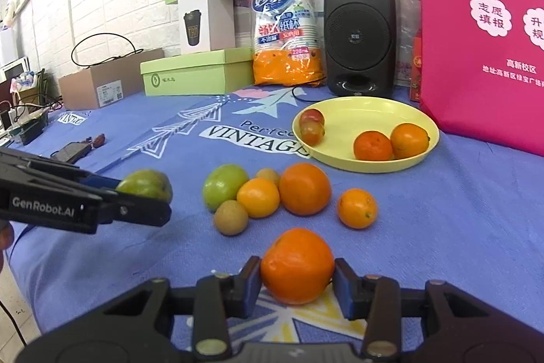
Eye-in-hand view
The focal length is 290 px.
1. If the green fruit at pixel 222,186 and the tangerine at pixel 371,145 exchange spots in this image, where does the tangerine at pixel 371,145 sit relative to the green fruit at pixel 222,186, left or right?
Left
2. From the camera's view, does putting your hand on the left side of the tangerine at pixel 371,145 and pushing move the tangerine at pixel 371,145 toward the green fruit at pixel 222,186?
No
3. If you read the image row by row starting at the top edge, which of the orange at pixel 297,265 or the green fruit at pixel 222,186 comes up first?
The green fruit
